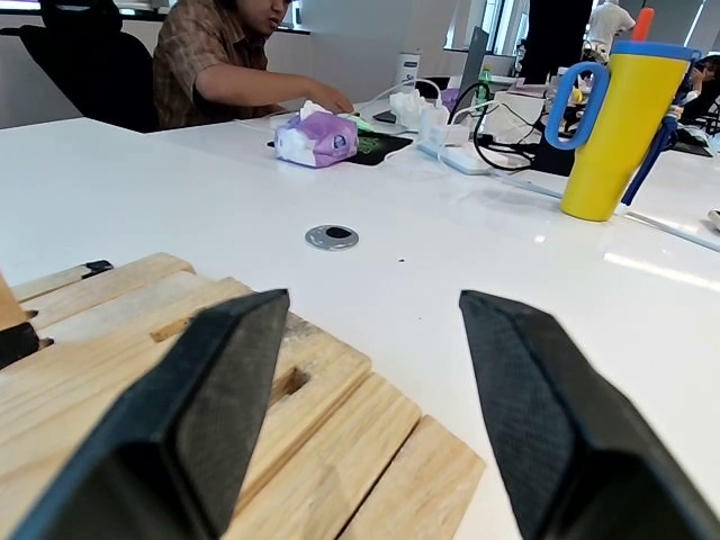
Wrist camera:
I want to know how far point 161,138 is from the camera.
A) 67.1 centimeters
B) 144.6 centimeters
A
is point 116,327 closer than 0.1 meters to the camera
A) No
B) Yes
A
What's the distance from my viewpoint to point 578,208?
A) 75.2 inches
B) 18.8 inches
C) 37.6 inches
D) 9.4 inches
B
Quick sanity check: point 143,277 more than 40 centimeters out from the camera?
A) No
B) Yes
A
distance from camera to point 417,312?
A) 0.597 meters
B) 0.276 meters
B
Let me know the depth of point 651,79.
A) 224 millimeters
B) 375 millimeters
B
